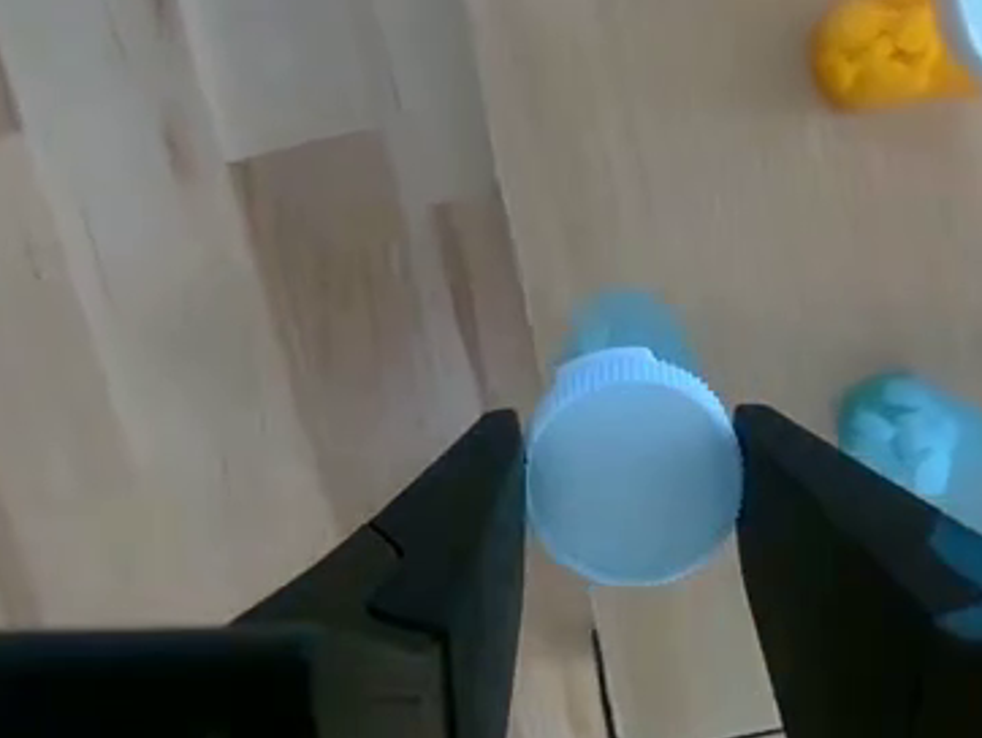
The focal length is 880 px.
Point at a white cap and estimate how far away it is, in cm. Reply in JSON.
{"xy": [633, 446], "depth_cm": 9.7}
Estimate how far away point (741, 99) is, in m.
0.171
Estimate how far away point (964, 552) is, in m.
0.068
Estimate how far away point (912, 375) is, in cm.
17.9
